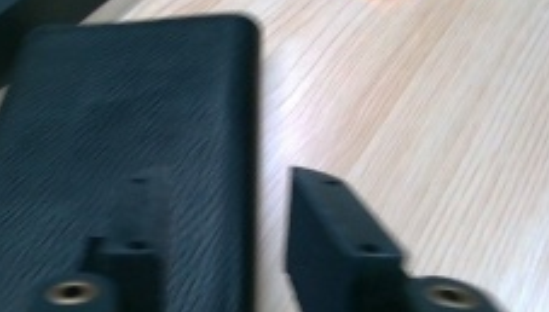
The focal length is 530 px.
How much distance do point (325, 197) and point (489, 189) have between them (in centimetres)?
10.5

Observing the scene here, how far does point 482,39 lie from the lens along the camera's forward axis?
22.5 centimetres

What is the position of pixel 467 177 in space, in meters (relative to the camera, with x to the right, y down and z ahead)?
(0.062, 0.007, 0.184)

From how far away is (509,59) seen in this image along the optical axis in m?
0.218

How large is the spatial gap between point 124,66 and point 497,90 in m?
0.136

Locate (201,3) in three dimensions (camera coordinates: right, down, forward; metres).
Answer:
(-0.033, -0.069, 0.239)

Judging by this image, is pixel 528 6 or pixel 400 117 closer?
pixel 400 117

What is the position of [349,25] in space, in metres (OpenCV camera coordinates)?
(0.030, -0.054, 0.230)

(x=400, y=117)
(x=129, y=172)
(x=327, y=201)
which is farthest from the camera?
(x=400, y=117)

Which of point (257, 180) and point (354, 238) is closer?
point (354, 238)

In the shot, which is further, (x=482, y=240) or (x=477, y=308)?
(x=482, y=240)

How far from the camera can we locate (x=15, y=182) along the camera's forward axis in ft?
0.508

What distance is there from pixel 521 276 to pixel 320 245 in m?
0.100

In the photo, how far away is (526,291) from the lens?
161 mm

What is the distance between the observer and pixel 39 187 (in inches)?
6.07

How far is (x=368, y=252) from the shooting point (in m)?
0.079

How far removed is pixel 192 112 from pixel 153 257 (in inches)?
4.15

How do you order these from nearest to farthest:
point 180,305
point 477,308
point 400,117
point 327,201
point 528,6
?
point 477,308, point 327,201, point 180,305, point 400,117, point 528,6

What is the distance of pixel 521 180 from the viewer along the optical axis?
0.185 m

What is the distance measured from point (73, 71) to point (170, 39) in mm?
38

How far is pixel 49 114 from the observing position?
17.2cm

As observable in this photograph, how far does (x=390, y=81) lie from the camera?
0.211 meters

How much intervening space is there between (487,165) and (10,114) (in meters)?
0.163
